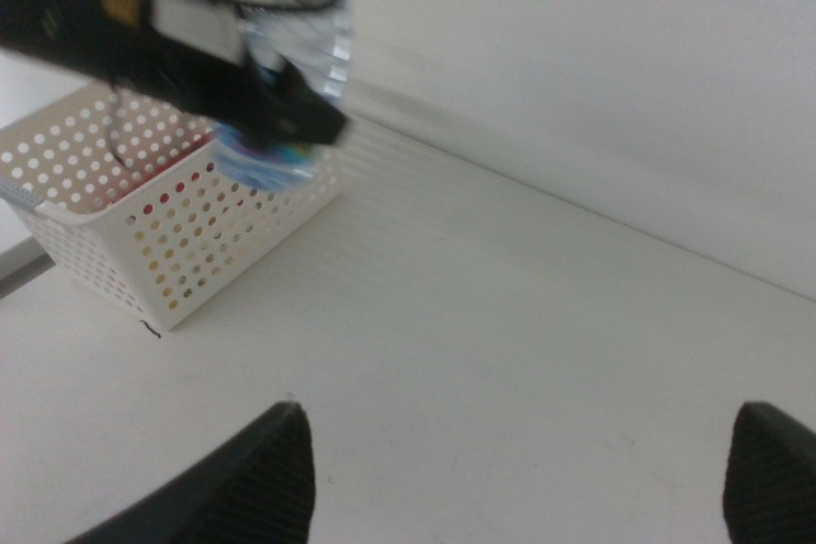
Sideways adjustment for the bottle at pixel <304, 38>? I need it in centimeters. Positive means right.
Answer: -11.1
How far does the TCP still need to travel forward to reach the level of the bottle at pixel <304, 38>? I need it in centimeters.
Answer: 31.8
